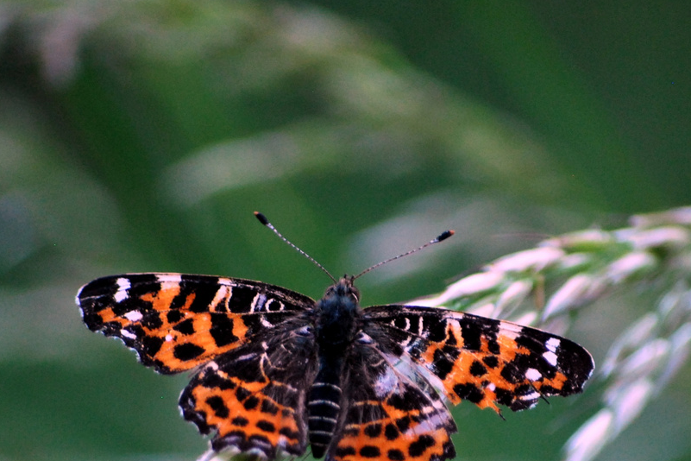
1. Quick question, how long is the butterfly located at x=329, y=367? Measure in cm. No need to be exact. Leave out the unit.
3
